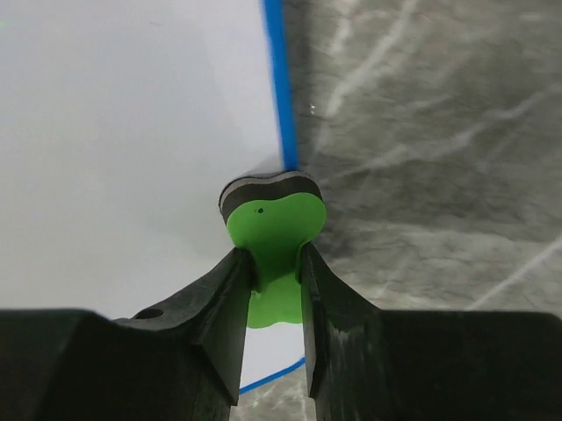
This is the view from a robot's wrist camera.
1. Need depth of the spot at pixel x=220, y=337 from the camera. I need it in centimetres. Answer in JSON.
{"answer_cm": 8.2}
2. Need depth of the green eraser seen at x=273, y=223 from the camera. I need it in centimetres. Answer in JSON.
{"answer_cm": 12.8}
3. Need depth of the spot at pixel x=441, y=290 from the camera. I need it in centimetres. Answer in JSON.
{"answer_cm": 17.2}
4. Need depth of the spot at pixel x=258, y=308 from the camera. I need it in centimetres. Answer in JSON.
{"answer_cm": 15.0}
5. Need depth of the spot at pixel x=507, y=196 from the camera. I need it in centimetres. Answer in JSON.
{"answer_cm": 13.5}
